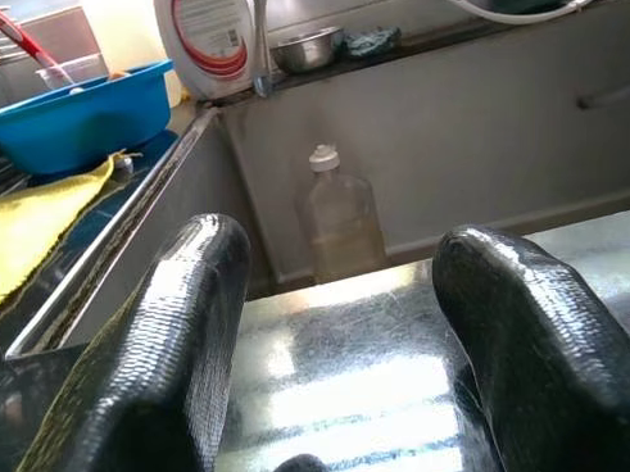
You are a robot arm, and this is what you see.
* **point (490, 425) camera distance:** 89 mm
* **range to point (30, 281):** 224 mm
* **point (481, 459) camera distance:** 89 mm
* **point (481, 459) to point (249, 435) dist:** 46 mm
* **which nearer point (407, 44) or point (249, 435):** point (249, 435)
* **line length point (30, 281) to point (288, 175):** 395 mm
